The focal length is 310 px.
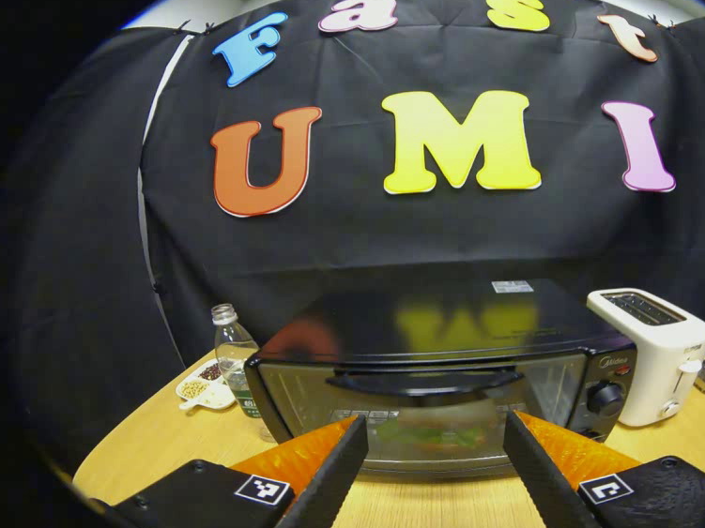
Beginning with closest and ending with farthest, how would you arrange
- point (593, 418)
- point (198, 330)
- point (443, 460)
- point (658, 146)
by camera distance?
point (593, 418) → point (443, 460) → point (658, 146) → point (198, 330)

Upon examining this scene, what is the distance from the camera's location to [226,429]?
1.209 feet

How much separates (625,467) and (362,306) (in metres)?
0.29

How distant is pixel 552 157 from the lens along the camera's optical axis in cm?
50.5

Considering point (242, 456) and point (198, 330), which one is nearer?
point (242, 456)

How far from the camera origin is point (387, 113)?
23.30 inches

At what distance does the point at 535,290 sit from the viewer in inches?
11.27

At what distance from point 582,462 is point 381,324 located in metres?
0.21

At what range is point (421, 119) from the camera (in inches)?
22.61

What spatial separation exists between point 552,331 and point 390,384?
13.3 cm

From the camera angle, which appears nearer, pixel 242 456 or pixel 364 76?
pixel 242 456

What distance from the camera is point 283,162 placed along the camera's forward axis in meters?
0.65

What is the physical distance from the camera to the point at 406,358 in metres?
0.19

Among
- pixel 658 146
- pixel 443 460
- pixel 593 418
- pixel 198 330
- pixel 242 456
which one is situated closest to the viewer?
pixel 593 418

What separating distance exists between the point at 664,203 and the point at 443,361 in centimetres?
73.0

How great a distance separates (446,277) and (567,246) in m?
0.28

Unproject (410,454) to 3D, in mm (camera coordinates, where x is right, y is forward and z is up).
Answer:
(40, 219, -196)

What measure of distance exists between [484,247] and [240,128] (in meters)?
0.68

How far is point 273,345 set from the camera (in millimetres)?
249

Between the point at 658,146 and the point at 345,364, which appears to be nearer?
the point at 345,364

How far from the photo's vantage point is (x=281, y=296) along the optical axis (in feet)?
2.29

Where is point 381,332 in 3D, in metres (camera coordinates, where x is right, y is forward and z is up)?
(0.023, 0.245, -0.065)

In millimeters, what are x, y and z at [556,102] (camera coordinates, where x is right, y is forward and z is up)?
(430, 491, 459)
